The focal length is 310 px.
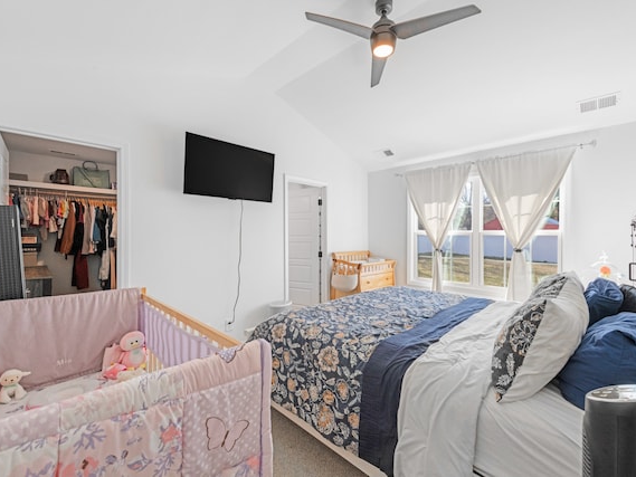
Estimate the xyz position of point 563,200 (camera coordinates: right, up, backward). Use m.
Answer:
(2.75, 0.43, -3.41)

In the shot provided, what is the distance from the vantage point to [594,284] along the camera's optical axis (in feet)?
6.33

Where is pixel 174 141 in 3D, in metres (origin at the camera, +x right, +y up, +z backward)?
(-1.36, 0.93, -3.00)

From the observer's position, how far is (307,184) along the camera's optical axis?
4372mm

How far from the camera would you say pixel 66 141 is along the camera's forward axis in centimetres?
243

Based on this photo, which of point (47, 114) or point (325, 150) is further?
point (325, 150)

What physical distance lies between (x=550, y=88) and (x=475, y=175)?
56.3 inches

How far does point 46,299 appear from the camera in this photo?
70.9 inches

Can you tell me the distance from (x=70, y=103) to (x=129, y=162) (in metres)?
0.55

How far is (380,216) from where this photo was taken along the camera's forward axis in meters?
5.03

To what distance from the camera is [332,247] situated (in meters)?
4.62

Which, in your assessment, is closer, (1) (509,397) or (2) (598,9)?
(1) (509,397)

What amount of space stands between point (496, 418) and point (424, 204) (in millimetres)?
3495

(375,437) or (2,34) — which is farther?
(2,34)

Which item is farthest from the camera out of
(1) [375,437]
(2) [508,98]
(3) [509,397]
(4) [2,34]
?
(2) [508,98]

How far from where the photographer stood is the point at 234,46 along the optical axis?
2.49 metres

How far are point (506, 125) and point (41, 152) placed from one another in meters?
4.99

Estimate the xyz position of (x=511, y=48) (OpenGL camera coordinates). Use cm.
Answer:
(154, 151, -244)

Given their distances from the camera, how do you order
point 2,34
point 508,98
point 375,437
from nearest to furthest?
point 375,437 < point 2,34 < point 508,98

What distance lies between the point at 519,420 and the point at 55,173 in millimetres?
4484

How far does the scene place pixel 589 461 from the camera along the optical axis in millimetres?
737

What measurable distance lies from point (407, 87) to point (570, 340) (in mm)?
2743

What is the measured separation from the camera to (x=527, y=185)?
3.51 metres
